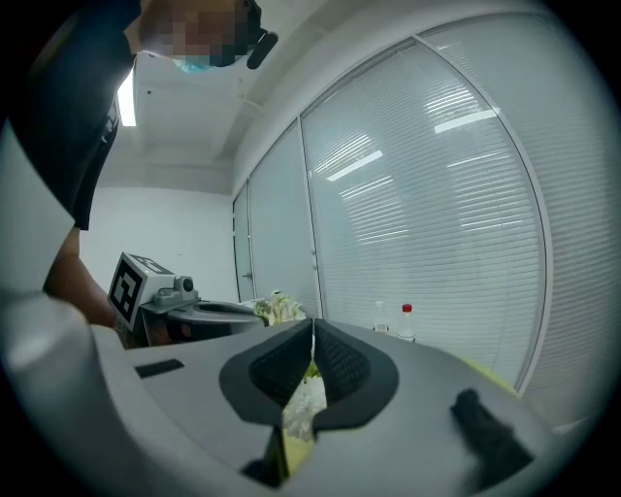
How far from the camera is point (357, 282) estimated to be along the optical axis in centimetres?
73.9

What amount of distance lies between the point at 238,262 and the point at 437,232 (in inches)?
102.43

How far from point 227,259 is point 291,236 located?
1956 mm

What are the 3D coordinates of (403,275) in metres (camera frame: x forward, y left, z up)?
(0.571, -0.396, -0.119)

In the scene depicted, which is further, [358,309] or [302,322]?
[358,309]

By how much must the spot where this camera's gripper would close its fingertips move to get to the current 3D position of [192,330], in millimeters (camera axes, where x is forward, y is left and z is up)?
(5, 113, -30)

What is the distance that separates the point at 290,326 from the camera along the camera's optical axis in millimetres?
91

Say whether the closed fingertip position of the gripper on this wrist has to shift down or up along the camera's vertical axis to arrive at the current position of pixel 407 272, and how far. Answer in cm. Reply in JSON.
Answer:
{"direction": "down", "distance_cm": 5.2}

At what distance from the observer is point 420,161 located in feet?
1.596

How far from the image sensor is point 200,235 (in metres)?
2.193

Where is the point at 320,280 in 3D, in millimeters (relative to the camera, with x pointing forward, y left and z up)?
(929, -57, -209)

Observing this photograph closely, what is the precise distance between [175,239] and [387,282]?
9.538 feet

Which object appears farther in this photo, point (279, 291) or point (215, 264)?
point (215, 264)

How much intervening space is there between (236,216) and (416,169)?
8.662ft

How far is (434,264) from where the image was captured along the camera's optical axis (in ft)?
1.569

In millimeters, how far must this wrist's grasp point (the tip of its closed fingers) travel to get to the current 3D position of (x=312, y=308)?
950

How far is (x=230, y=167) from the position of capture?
104.39 inches

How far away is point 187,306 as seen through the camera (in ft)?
0.462

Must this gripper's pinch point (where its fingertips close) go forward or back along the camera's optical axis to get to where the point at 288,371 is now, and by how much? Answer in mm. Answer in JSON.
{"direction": "back", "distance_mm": 32}

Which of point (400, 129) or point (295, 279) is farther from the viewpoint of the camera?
point (295, 279)

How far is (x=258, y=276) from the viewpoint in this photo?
1.659m

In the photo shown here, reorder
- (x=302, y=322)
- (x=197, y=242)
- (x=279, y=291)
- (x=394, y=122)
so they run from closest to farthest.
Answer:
(x=302, y=322) → (x=394, y=122) → (x=279, y=291) → (x=197, y=242)

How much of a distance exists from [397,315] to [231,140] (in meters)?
3.526

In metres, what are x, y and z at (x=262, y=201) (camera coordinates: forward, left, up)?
(1.548, 0.551, 0.517)

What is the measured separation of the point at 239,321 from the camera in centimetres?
13.0

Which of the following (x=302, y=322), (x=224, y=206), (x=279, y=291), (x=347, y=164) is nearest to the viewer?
(x=302, y=322)

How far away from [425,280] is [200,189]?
3286mm
